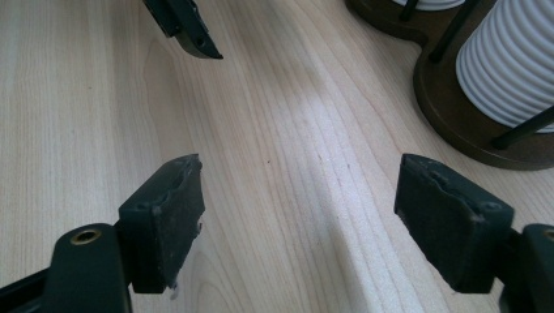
> Estimate depth: point (349, 200). In cm, please. Don't use digits.
sixteen centimetres
> As seen in the photo, which lies farther from the camera: point (481, 67) or point (273, 21)?
point (273, 21)
> Between point (440, 129) and point (481, 67), how far is it, in cm? Don't use digits.
four centimetres
> Depth comparison between point (426, 55) and point (201, 257): which is farther?
point (426, 55)
